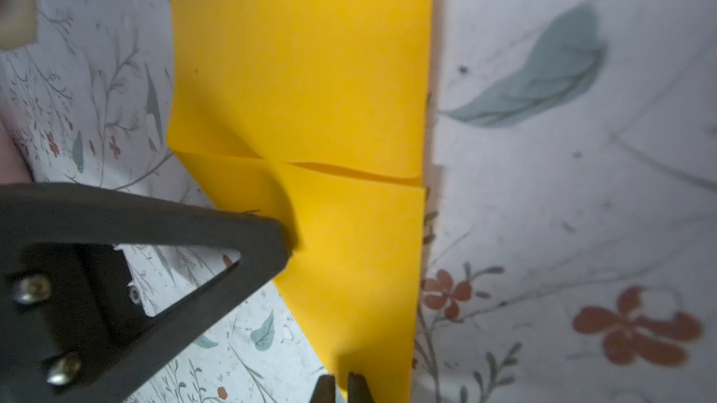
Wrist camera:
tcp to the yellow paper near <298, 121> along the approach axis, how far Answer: 0.027 metres.
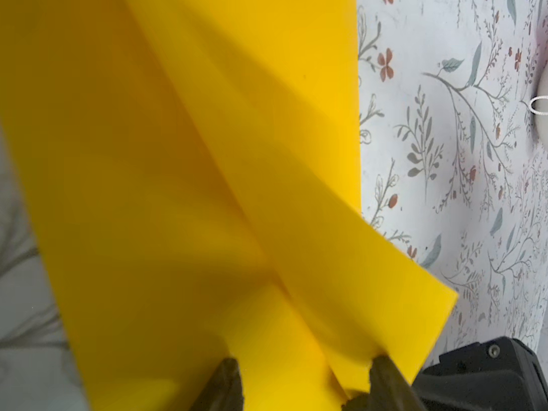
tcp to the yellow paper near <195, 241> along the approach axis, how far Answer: 0.005 metres.
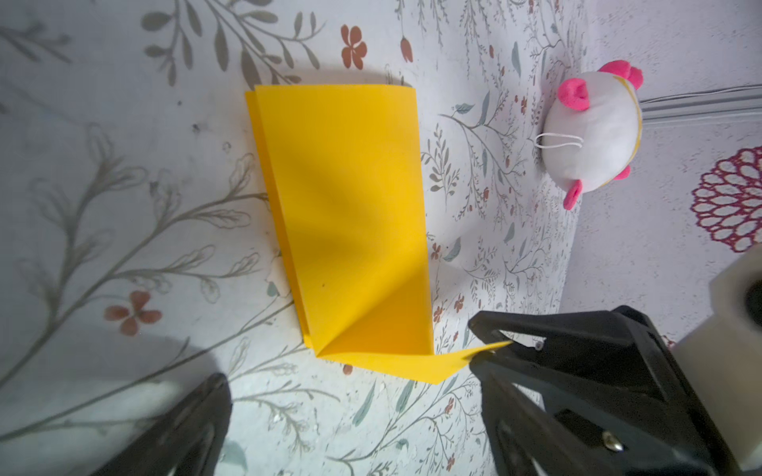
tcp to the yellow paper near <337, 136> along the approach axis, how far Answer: 0.053 metres.
